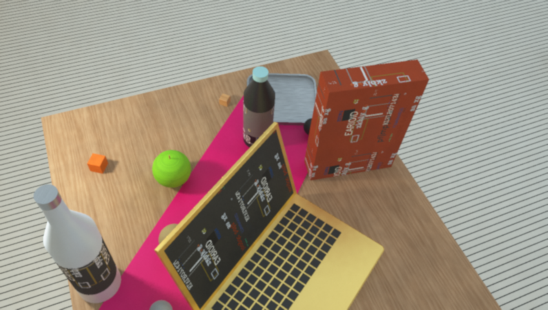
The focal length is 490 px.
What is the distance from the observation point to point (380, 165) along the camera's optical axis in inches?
41.22

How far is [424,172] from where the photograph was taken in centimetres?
184.7

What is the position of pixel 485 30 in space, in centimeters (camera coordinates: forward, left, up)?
(237.4, -102.9, 60.8)

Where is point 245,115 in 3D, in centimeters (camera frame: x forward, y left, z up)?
(100.5, 5.9, 8.2)

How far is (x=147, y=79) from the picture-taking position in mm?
2053

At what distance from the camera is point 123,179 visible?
3.320ft

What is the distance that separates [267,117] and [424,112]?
1.219 m

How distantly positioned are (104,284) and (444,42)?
6.528 ft

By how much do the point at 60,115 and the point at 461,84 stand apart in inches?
66.14

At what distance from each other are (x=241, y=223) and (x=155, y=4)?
178.4cm

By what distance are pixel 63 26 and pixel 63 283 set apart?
124.8 centimetres

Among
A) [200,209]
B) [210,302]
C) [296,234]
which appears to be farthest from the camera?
[296,234]

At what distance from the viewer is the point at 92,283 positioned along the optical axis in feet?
2.590

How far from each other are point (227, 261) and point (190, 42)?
5.033 ft

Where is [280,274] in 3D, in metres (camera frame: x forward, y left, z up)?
(0.892, -0.012, -0.218)

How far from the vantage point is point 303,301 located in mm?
865

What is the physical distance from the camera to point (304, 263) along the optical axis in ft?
2.973

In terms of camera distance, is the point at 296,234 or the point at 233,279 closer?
the point at 233,279

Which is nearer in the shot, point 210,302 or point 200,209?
point 200,209

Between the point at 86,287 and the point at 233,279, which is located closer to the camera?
the point at 86,287

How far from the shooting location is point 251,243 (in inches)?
35.85

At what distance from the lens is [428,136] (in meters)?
1.952

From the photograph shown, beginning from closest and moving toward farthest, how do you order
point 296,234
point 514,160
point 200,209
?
point 200,209 < point 296,234 < point 514,160
